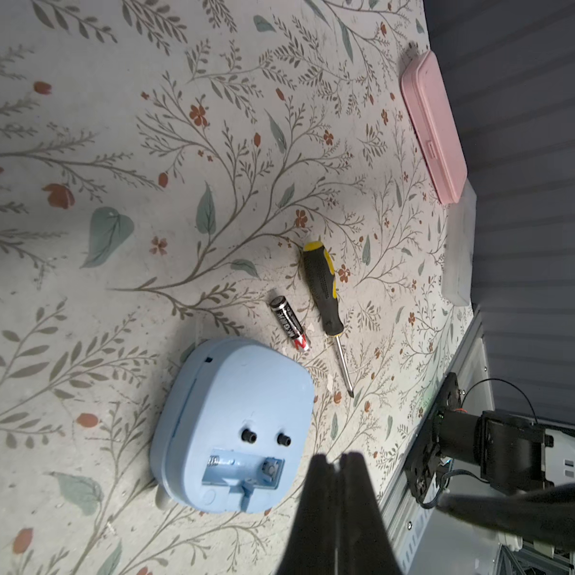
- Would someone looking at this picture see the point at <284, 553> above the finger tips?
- No.
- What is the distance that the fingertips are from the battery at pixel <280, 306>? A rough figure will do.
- 16 centimetres.
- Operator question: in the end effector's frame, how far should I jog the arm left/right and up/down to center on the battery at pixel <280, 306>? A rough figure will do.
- 4 centimetres left; 4 centimetres down.
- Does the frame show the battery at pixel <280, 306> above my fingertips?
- Yes.
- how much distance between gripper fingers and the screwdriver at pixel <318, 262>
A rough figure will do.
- 18 centimetres.
